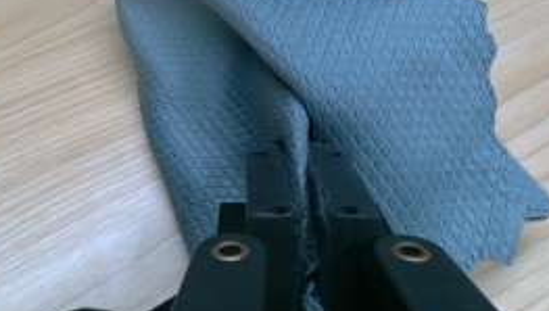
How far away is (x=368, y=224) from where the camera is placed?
7.6 cm

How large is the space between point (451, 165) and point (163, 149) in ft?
0.249

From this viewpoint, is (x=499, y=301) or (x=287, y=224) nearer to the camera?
(x=287, y=224)

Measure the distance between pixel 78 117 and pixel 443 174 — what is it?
105mm

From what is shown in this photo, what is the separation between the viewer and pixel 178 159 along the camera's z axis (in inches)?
4.45

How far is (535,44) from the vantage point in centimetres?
17.5

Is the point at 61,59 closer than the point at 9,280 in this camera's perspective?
No

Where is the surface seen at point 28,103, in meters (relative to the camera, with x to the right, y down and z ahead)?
(-0.075, -0.016, 0.134)

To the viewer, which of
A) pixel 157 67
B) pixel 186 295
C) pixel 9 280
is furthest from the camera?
pixel 157 67

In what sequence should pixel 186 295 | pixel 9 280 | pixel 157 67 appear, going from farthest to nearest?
pixel 157 67, pixel 9 280, pixel 186 295

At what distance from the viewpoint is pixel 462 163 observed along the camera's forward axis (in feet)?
0.404

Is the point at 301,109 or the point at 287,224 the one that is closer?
the point at 287,224

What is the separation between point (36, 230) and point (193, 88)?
0.057 metres

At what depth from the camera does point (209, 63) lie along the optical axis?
13.1 centimetres

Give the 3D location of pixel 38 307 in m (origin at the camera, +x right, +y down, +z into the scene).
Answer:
(-0.057, 0.037, 0.106)

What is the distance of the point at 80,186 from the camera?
0.403 ft

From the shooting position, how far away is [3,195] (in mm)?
119

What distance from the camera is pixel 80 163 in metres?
0.126

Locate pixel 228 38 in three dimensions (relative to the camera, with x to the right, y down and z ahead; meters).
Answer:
(-0.014, -0.034, 0.132)

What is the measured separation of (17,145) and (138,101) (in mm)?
37

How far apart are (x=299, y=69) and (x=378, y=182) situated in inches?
1.31

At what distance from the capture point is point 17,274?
0.358 feet

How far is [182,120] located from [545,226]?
107mm
